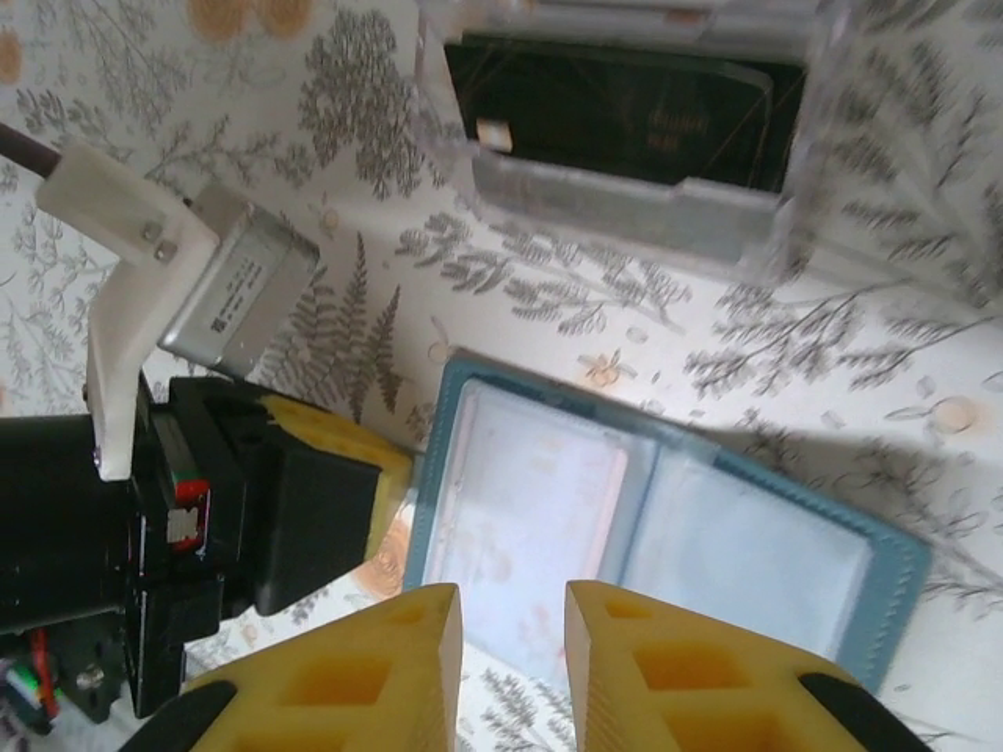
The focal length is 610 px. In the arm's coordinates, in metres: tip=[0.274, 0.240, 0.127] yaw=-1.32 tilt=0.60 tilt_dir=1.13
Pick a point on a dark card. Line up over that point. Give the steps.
Dark card: pixel (627, 113)
Where the gripper would land: (673, 467)
Error right in the image ≈ -0.003 m
Error up in the image ≈ 0.096 m
Image right, in the arm's axes = (cos(yaw), sin(yaw)) = (cos(-1.32), sin(-1.32)) = (0.248, -0.969)
Image up, in the arm's axes = (-sin(yaw), cos(yaw)) = (0.969, 0.248)
Move = error right · image right + error up · image up = -0.003 · (0.248, -0.969) + 0.096 · (0.969, 0.248) = (0.092, 0.027) m
Target = tip + move = (0.274, 0.240) + (0.092, 0.027) = (0.366, 0.267) m
Length of the move = √(0.092² + 0.027²) = 0.096 m
Lined up before the move (within 0.02 m)? 0.096 ≥ 0.02, so no
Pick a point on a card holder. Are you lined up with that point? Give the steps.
Card holder: pixel (660, 525)
Where the gripper would land: (673, 467)
Error right in the image ≈ -0.004 m
Error up in the image ≈ -0.020 m
Image right, in the arm's axes = (cos(yaw), sin(yaw)) = (cos(-1.32), sin(-1.32)) = (0.248, -0.969)
Image up, in the arm's axes = (-sin(yaw), cos(yaw)) = (0.969, 0.248)
Move = error right · image right + error up · image up = -0.004 · (0.248, -0.969) + (-0.020) · (0.969, 0.248) = (-0.020, -0.001) m
Target = tip + move = (0.274, 0.240) + (-0.020, -0.001) = (0.254, 0.239) m
Length of the move = √((-0.020)² + (-0.001)²) = 0.02002 m
Lined up (within 0.02 m)? 0.02002 ≥ 0.02, so no
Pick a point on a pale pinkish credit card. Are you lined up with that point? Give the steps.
Pale pinkish credit card: pixel (525, 511)
Where the gripper would land: (673, 467)
Error right in the image ≈ -0.049 m
Error up in the image ≈ -0.019 m
Image right, in the arm's axes = (cos(yaw), sin(yaw)) = (cos(-1.32), sin(-1.32)) = (0.248, -0.969)
Image up, in the arm's axes = (-sin(yaw), cos(yaw)) = (0.969, 0.248)
Move = error right · image right + error up · image up = -0.049 · (0.248, -0.969) + (-0.019) · (0.969, 0.248) = (-0.031, 0.043) m
Target = tip + move = (0.274, 0.240) + (-0.031, 0.043) = (0.243, 0.283) m
Length of the move = √((-0.031)² + 0.043²) = 0.053 m
Lined up (within 0.02 m)? 0.053 ≥ 0.02, so no
